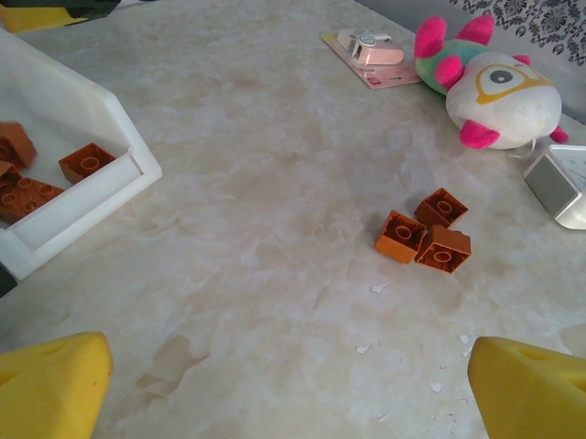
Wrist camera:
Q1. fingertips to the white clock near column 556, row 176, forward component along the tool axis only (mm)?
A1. Approx. 274 mm

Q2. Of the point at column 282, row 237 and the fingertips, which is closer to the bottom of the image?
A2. The fingertips

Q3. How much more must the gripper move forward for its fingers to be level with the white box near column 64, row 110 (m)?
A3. Approx. 0.223 m

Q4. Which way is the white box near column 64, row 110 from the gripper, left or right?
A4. Left

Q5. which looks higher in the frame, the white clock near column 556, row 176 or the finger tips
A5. The white clock near column 556, row 176

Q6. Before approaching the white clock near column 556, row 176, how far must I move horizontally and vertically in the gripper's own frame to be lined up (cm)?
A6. 26.7 cm right and 4.3 cm down

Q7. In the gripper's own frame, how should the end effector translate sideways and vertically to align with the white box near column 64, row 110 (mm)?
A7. 179 mm left and 28 mm up

